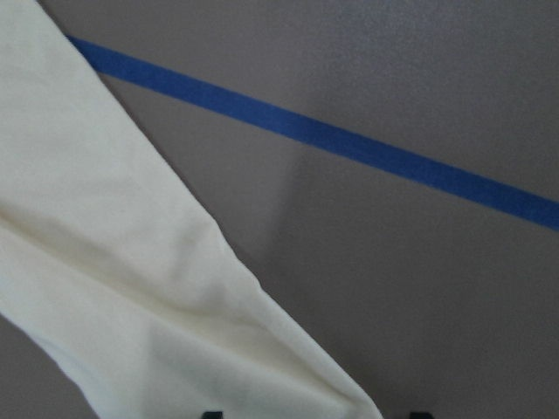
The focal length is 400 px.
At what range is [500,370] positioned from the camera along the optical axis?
0.153 meters

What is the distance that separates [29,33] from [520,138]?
0.653 ft

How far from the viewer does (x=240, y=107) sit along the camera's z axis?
160 mm

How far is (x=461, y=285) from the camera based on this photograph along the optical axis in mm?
154

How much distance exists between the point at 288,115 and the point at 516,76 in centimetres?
8.8

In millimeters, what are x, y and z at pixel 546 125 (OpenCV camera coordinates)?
(101, -31, 152)

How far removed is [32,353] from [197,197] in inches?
3.69

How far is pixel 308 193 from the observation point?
0.158m

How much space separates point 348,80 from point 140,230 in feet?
0.331

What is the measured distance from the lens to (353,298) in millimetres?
157

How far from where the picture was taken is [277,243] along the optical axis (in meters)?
0.159

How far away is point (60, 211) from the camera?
164 millimetres

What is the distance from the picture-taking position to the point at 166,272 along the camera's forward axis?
16.0cm

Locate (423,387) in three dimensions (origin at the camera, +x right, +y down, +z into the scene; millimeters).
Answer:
(55, 69, 155)

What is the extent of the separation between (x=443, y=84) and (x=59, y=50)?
0.502 ft

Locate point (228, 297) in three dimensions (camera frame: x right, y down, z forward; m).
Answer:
(-0.020, 0.035, 0.158)

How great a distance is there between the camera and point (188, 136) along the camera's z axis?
0.161 m
